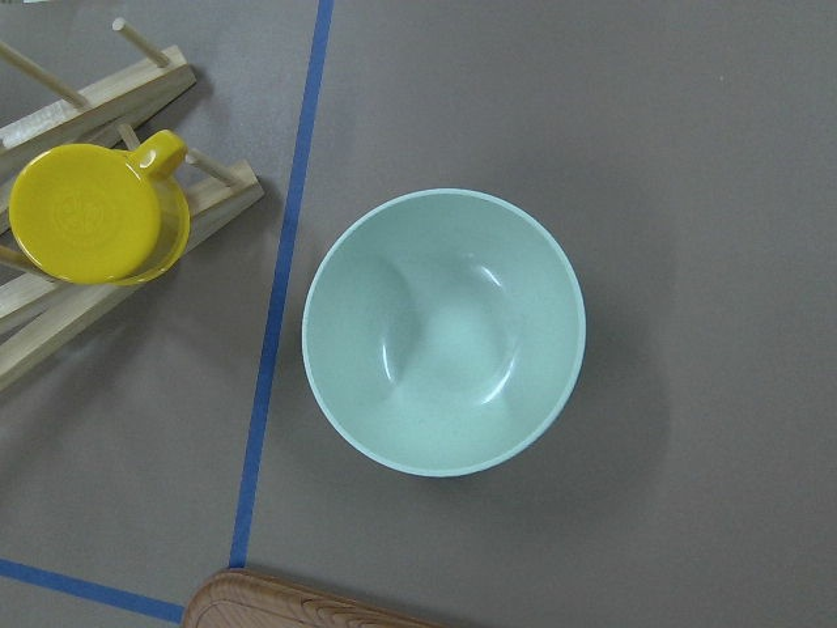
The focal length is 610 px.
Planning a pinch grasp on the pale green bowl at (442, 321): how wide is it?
0.134 metres
